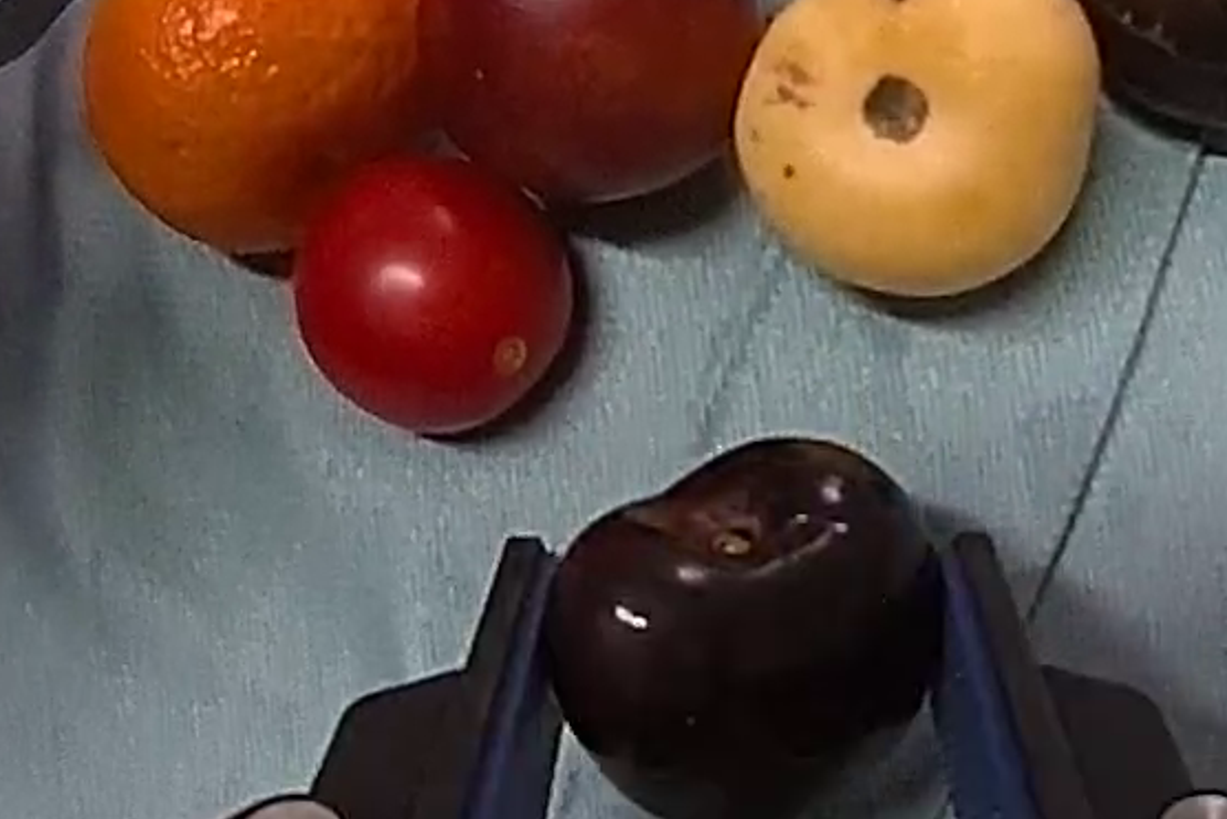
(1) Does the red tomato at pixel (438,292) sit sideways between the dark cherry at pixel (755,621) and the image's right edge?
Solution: no
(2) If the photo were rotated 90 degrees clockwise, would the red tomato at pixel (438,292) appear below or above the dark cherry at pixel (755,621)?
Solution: above
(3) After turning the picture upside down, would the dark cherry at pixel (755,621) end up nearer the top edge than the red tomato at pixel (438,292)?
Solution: yes
